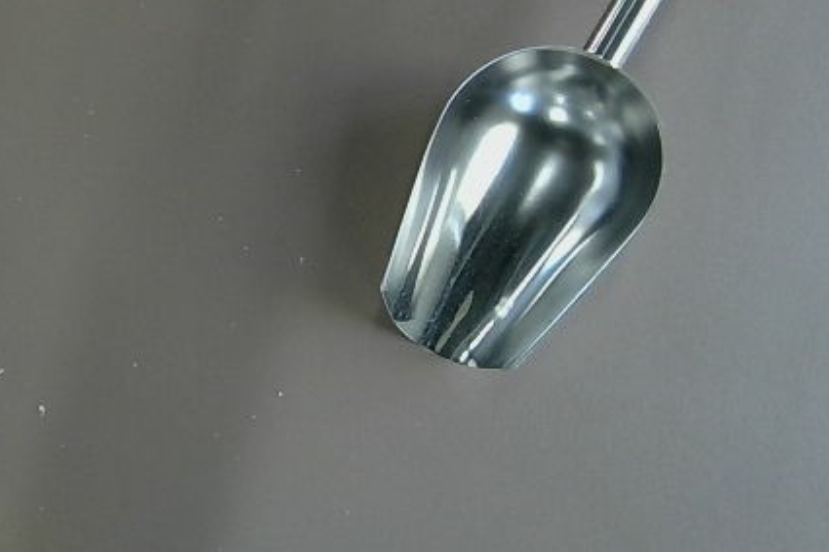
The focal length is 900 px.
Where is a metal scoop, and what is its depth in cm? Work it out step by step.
Location: (539, 176)
Edge pixels: (487, 64), (659, 150)
Apparent span = sqrt((659 - 487)^2 + (150 - 64)^2) = 192 px
Actual span: about 8.2 cm
Depth = focal length * actual span / apparent span = 900 * 8.2 / 192 = 38.4 cm
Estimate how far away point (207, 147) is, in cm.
44.0
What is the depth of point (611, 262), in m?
0.425
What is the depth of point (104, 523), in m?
0.423
